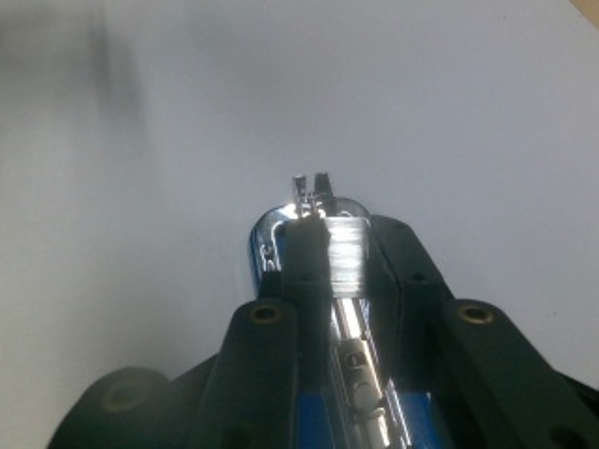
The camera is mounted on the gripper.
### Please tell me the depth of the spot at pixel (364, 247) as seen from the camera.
approximately 9.9 cm

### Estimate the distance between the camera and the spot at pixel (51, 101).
approximately 24.4 cm

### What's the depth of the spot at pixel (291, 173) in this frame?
approximately 21.3 cm

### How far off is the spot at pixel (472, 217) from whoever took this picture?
approximately 19.7 cm

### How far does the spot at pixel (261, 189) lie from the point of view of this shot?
approximately 20.7 cm

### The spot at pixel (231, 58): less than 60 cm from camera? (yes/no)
yes

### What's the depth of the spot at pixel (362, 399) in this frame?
approximately 10.1 cm

